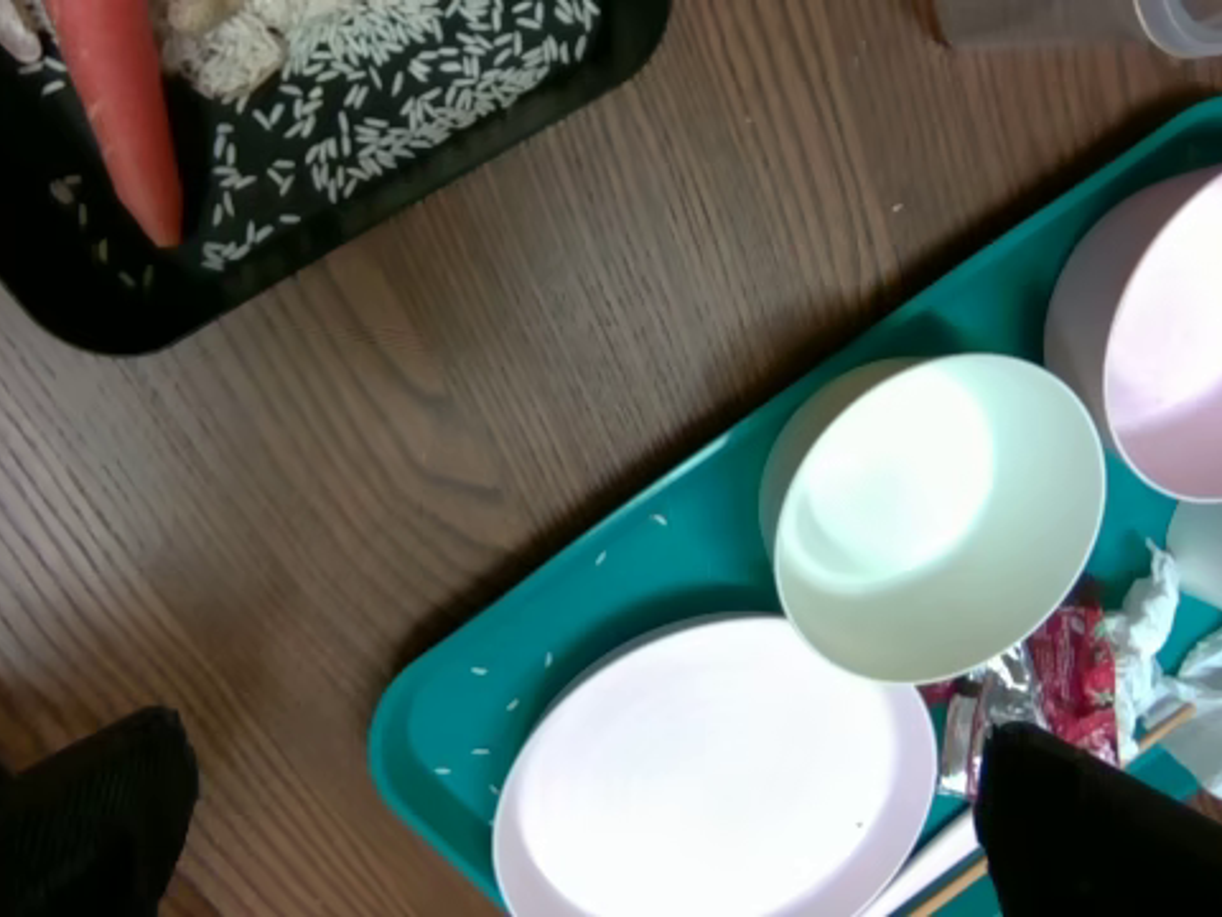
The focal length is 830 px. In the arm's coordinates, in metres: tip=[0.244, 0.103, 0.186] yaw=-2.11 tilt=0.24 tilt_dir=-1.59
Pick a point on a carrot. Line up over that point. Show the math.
Carrot: at (108, 39)
Going straight down, the gripper lands at: (465, 370)
Error right in the picture ≈ -0.086 m
Error up in the picture ≈ 0.093 m
Picture right, in the arm's axes = (cos(yaw), sin(yaw)) = (cos(-2.11), sin(-2.11)) = (-0.513, -0.858)
Picture up, in the arm's axes = (-sin(yaw), cos(yaw)) = (0.858, -0.513)
Move = error right × picture right + error up × picture up = -0.086 × (-0.513, -0.858) + 0.093 × (0.858, -0.513) = (0.124, 0.026) m
Goal = tip + move = (0.244, 0.103) + (0.124, 0.026) = (0.368, 0.129) m
Length of the move = √(0.124² + 0.026²) = 0.127 m
Lined up before the move (within 0.02 m)? 0.127 ≥ 0.02, so no
